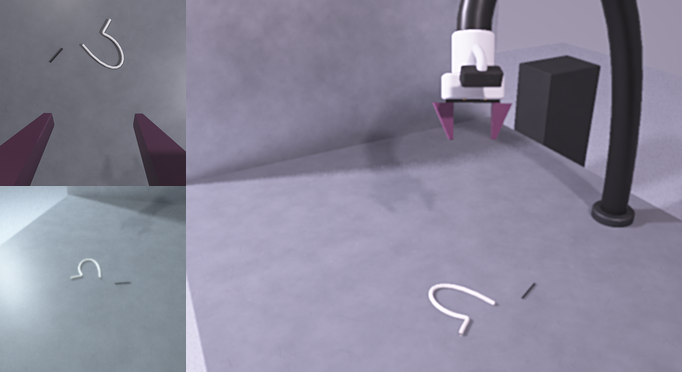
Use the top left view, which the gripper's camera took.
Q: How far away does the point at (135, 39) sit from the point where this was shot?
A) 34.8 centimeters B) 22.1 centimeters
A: A
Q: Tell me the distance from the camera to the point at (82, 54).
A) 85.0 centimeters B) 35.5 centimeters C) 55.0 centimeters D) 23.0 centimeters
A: B
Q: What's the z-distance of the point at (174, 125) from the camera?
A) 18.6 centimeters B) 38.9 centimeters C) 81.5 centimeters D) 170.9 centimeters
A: B
